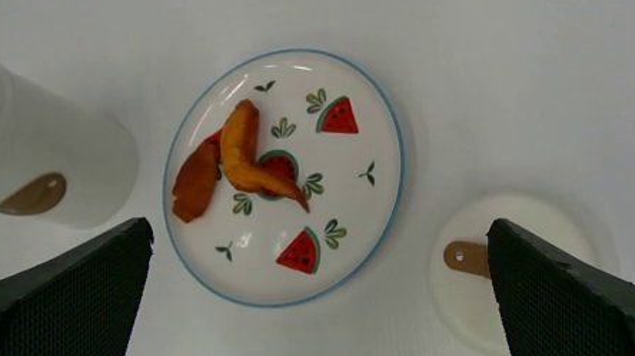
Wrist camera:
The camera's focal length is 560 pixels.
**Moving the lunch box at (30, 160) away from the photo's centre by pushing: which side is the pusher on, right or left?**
Right

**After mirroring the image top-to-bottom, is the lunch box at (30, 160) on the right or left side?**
Left

